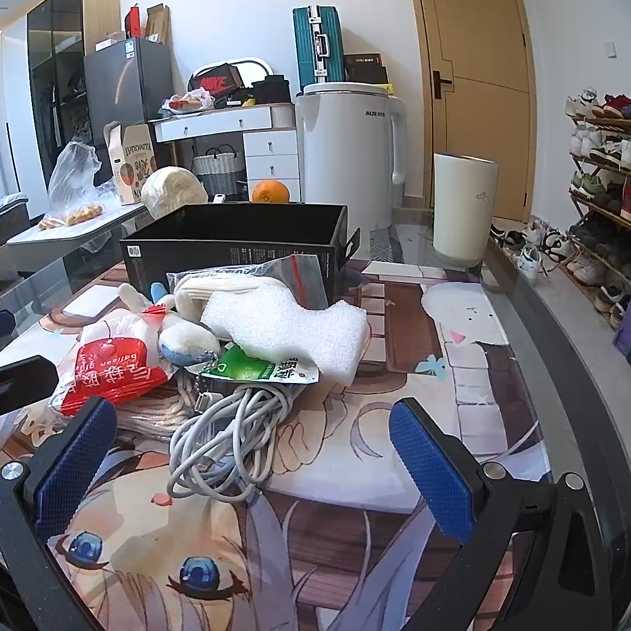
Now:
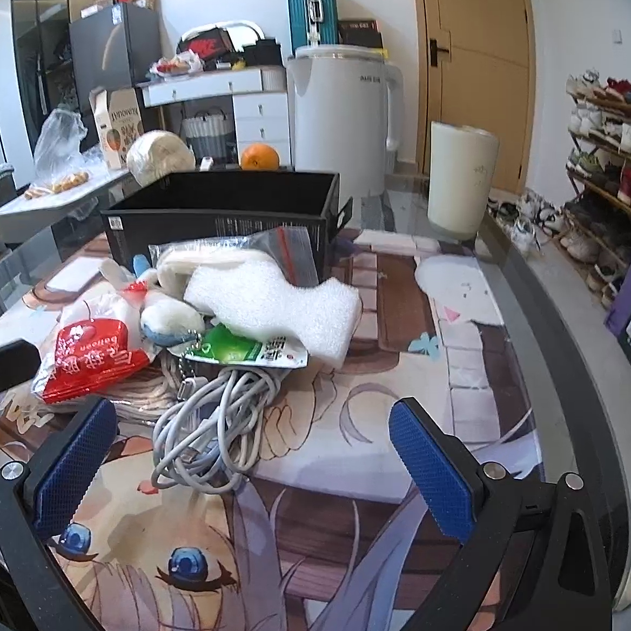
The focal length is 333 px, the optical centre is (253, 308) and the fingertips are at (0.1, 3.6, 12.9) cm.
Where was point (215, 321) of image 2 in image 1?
[230, 345]
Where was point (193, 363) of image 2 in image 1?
[209, 381]
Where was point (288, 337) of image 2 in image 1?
[300, 358]
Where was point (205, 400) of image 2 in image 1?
[220, 414]
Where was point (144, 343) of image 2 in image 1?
[162, 362]
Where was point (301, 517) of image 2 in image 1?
[313, 528]
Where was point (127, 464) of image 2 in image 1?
[142, 477]
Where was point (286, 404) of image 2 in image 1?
[298, 422]
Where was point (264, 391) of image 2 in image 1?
[277, 409]
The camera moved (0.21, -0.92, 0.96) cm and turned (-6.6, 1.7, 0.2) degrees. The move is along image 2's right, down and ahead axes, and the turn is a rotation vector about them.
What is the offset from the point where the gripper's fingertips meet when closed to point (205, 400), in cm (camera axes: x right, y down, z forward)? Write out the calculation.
Match in image 1: (220, 414)
Lens distortion: small
Without the rotation = (220, 414) rotated by (6.6, -1.7, -0.2) degrees = (211, 373)
Disparity in y = 373 - 400 = -27 px
Pixels from centre = 373 - 308 = 65 px
Depth = (focal length · move down - pixels from centre · move ahead) / disparity = (333 · (-0.92) - 65 · 0.96) / (-27) = (-306.36 - 62.4) / (-27) = -368.76 / (-27) = 13.7 cm
Right of the camera = (x - centre x) · depth / focal length = (205 - 253) · 13.7 / 333 = -2.0 cm
Down from the camera = (y - centre y) · depth / focal length = (400 - 308) · 13.7 / 333 = 3.8 cm
Offset = (right, down, depth) - fingertips = (-2.0, 3.8, 13.7) - (0.1, 3.6, 12.9) = (-2.1, 0.2, 0.8) cm
If I closed now, would that point be between the fingertips? maybe
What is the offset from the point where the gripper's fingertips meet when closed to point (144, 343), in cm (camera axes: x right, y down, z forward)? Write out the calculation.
Match in image 1: (162, 362)
Lens distortion: small
Without the rotation = (162, 362) rotated by (6.6, -1.7, -0.2) degrees = (153, 324)
Disparity in y = 324 - 343 = -19 px
Pixels from centre = 324 - 308 = 16 px
Depth = (focal length · move down - pixels from centre · move ahead) / disparity = (333 · (-0.92) - 16 · 0.96) / (-19) = (-306.36 - 15.36) / (-19) = -321.72 / (-19) = 16.9 cm
Right of the camera ≈ -5.8 cm
Down from the camera ≈ 1.8 cm
Offset = (right, down, depth) - fingertips = (-5.8, 1.8, 16.9) - (0.1, 3.6, 12.9) = (-5.9, -1.8, 4.0) cm
If I closed now, would that point be between the fingertips? no
